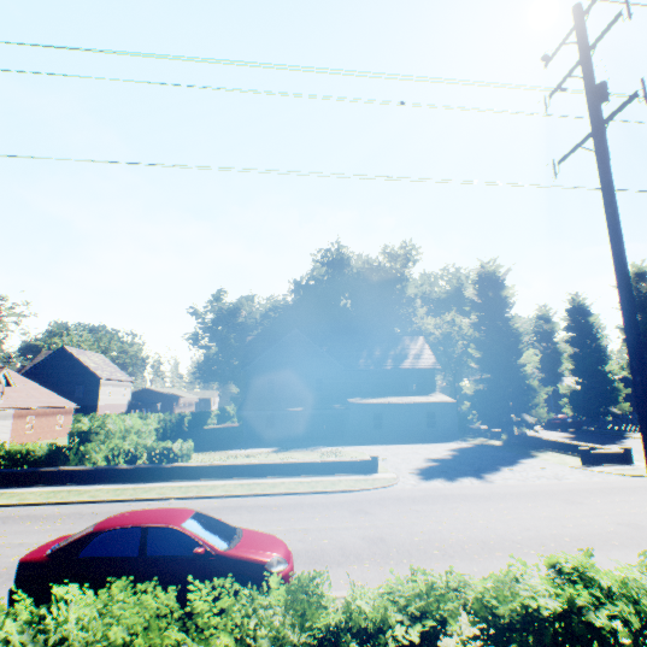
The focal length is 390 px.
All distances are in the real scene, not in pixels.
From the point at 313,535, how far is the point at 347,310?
42308 millimetres

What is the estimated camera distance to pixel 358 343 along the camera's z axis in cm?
4521

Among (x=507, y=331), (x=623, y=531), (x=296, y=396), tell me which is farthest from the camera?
(x=296, y=396)

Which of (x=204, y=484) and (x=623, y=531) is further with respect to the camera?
(x=204, y=484)

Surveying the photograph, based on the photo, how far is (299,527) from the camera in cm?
1209

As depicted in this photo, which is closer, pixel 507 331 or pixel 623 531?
pixel 623 531

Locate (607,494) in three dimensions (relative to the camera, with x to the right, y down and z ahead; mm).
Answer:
(11300, 6791, 14944)

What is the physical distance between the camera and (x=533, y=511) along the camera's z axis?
13.0m

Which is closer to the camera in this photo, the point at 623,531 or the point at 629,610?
the point at 629,610

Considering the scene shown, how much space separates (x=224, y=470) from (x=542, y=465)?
17476mm

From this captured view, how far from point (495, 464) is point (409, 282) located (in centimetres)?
3394

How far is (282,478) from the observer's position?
18.9 meters

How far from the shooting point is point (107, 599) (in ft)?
15.0

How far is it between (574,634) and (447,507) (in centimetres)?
1029

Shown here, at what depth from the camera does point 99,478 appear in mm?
19000

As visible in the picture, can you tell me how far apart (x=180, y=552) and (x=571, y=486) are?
16.5 metres

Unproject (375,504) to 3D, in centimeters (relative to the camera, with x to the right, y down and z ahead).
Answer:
(197, 678, 1445)

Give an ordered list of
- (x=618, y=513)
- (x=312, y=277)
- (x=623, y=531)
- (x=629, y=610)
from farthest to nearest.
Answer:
(x=312, y=277), (x=618, y=513), (x=623, y=531), (x=629, y=610)

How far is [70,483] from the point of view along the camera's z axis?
1883 cm

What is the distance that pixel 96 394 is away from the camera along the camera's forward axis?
5291 cm

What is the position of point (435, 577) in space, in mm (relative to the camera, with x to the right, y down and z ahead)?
(1425, 3214, 4855)

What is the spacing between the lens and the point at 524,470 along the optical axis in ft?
65.9

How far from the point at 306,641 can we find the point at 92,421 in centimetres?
2115
